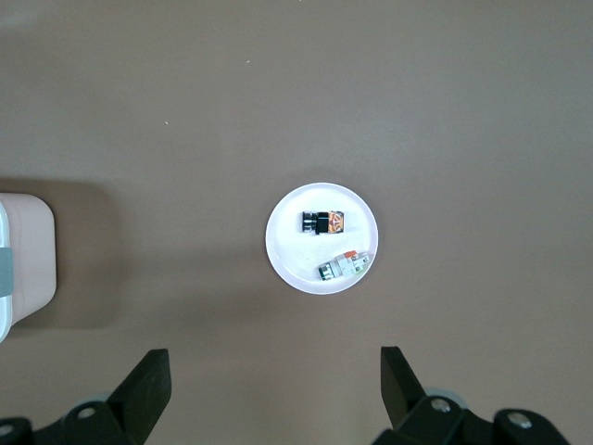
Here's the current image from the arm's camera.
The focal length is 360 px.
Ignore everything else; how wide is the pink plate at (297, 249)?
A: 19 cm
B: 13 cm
A
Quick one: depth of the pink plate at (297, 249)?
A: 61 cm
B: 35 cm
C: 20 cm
A
